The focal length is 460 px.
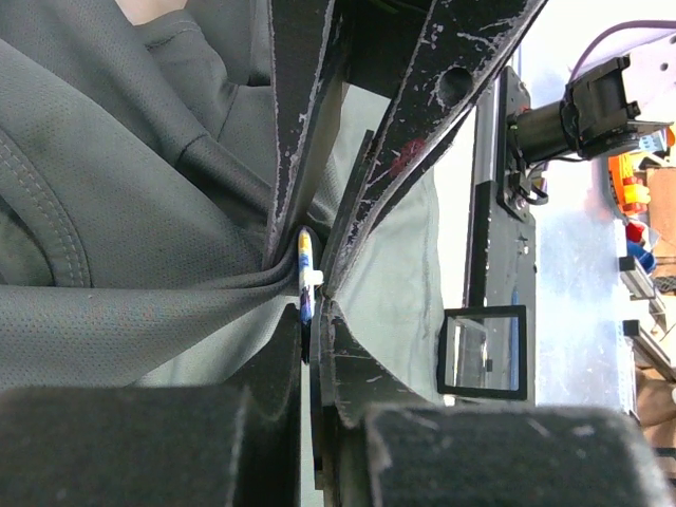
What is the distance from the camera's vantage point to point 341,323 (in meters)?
0.124

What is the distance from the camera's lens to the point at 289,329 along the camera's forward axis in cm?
11.7

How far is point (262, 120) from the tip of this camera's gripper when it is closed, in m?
0.141

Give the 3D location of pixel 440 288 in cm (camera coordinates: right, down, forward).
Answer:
(8.9, 3.1, 40.2)

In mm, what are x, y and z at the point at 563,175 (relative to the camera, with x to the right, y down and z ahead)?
(341, -118, 705)

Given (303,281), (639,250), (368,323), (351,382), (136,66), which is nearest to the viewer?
(351,382)

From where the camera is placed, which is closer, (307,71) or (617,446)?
(617,446)

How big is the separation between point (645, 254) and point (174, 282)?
1.178 metres

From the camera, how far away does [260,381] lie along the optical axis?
8.2 cm

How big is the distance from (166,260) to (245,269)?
0.028 metres

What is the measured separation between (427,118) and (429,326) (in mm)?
280

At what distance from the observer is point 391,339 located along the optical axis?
33.4 cm

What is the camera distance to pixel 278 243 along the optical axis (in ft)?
0.471

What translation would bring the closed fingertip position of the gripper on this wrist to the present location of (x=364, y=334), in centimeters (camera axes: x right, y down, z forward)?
(2.5, 3.6, 16.4)

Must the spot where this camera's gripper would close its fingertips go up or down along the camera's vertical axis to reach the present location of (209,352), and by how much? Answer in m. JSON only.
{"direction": "down", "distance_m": 0.030}

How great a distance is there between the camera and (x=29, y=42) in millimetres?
174

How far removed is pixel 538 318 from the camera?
21.53 inches

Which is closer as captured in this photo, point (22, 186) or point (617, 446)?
point (617, 446)

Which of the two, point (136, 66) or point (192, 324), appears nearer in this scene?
point (192, 324)

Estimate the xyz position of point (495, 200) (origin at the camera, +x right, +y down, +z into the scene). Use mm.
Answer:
(168, -57, 496)

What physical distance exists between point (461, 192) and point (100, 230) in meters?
0.370

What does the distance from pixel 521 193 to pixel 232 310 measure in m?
0.468

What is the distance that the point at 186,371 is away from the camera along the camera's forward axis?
0.212 meters

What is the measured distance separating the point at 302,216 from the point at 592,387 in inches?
26.05

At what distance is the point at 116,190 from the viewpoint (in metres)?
0.150

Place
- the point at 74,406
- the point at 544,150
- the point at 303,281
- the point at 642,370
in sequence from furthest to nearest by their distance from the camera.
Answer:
the point at 642,370, the point at 544,150, the point at 303,281, the point at 74,406

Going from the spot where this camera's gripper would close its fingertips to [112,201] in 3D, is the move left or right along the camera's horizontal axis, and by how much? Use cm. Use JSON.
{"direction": "left", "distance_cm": 6.9}
